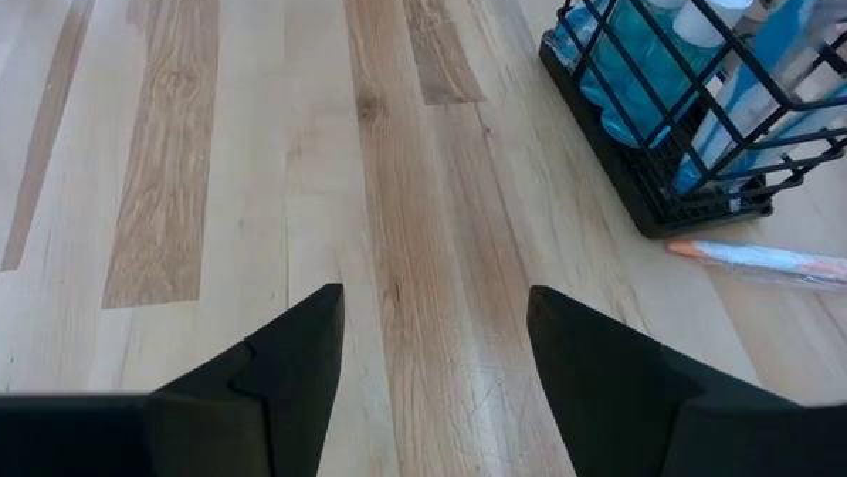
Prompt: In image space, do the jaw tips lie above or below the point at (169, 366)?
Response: above

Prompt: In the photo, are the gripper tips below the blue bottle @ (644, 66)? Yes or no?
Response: yes

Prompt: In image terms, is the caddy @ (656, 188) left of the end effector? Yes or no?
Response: no

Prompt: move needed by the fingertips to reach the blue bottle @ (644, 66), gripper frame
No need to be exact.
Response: right: 5 inches, up: 2 inches and forward: 6 inches

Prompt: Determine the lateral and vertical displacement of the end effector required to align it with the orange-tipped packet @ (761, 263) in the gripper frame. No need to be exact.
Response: right: 7 inches and down: 2 inches

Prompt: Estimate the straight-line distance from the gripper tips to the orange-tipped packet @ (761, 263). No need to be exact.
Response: 9 inches

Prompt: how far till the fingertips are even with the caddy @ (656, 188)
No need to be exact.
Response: 6 inches

